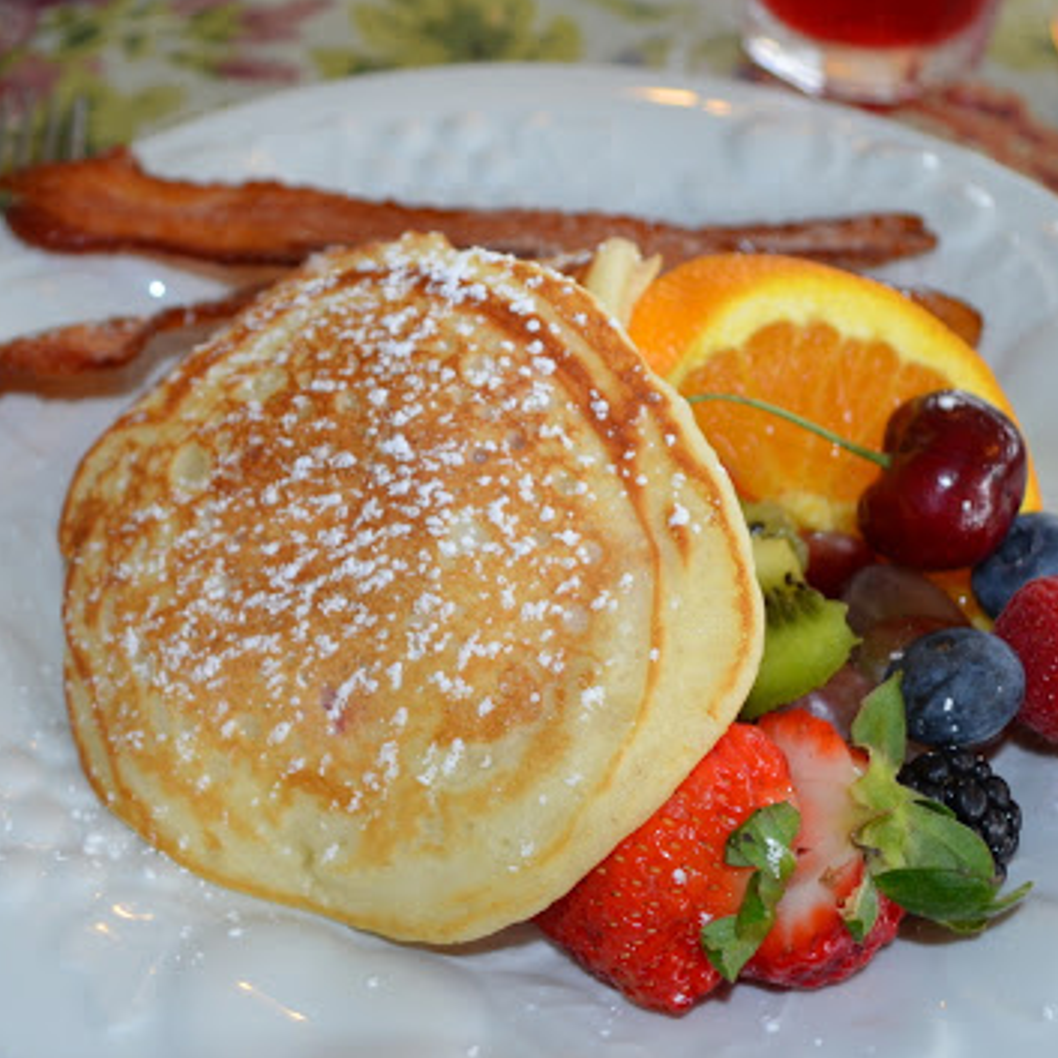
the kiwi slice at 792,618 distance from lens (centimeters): 37.6
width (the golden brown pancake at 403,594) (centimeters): 11.6
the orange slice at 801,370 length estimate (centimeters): 8.1
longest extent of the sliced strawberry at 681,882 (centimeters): 4.4
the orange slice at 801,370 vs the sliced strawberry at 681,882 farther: orange slice
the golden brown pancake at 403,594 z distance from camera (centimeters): 36.8
